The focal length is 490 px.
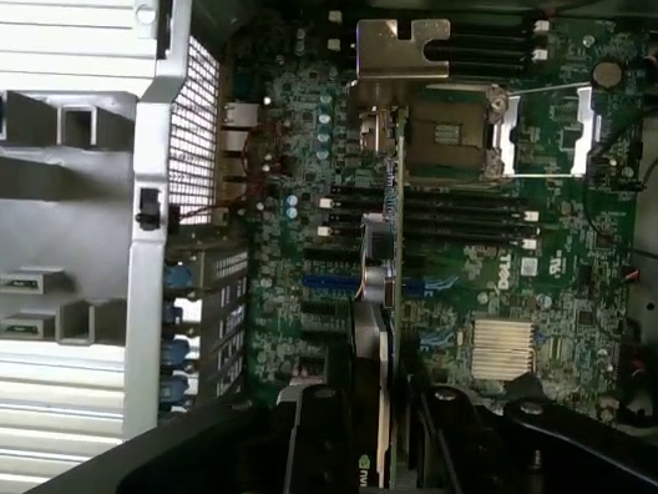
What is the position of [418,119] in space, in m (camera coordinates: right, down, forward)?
(0.066, -0.095, 0.361)

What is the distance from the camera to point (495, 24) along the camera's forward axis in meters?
0.35

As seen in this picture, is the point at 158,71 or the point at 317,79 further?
the point at 317,79

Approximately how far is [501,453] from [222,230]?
0.959 ft

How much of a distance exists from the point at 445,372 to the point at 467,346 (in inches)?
1.03

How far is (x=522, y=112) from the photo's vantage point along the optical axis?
1.164 ft

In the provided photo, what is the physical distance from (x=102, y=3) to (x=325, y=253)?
28.0cm

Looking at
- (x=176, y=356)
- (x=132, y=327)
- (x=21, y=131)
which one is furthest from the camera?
(x=21, y=131)

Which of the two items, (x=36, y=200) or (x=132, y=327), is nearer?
(x=132, y=327)

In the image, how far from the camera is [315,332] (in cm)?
37.8

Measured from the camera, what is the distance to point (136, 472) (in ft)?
0.27

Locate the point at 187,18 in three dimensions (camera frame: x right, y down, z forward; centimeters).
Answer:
(-6.9, -11.2, 23.7)

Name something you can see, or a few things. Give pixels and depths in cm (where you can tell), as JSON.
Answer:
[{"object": "motherboard", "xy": [537, 262], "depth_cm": 36.1}, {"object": "gpu", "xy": [388, 290]}]

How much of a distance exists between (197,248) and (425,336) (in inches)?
7.41

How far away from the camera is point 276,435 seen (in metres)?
0.10

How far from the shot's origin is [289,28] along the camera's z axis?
36.6 centimetres

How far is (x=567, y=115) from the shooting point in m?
0.35

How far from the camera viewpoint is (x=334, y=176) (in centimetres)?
36.9
